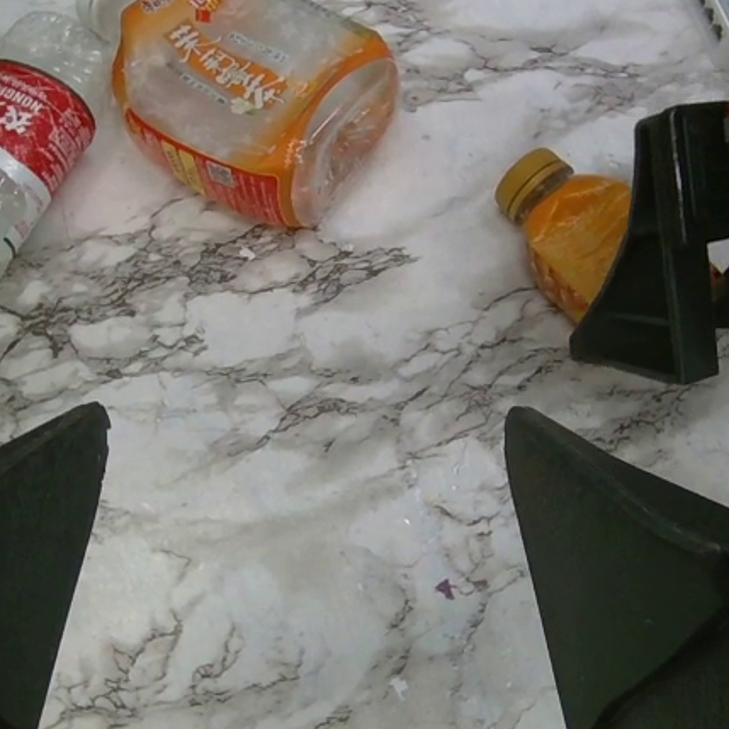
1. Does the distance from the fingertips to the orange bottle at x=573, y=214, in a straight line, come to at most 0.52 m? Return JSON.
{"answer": true}
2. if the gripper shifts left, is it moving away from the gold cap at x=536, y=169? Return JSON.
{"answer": true}
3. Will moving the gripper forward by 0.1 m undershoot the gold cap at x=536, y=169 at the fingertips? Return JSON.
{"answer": true}
